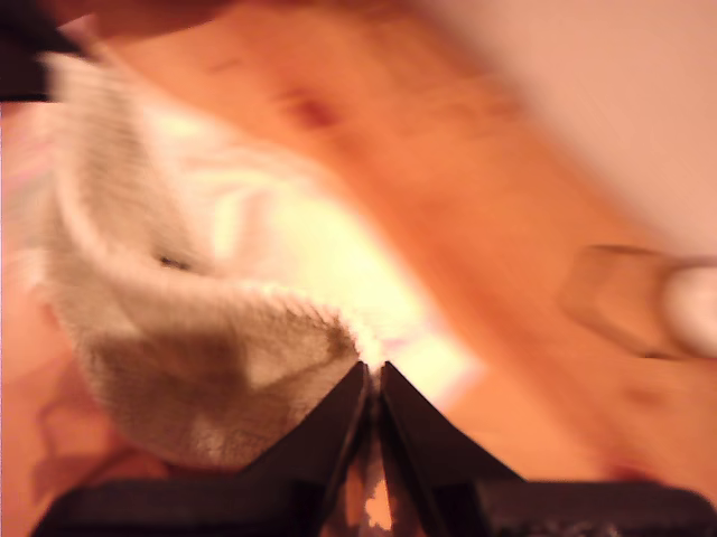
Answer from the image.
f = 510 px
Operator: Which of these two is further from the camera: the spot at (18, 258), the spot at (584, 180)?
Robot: spot at (584, 180)
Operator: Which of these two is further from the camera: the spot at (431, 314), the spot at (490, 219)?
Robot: spot at (490, 219)
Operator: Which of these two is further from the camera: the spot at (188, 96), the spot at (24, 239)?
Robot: spot at (188, 96)
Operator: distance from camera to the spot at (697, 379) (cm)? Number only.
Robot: 42.7
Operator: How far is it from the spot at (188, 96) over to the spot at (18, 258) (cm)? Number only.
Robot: 18.5
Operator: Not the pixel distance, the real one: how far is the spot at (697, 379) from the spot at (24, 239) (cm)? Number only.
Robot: 52.4
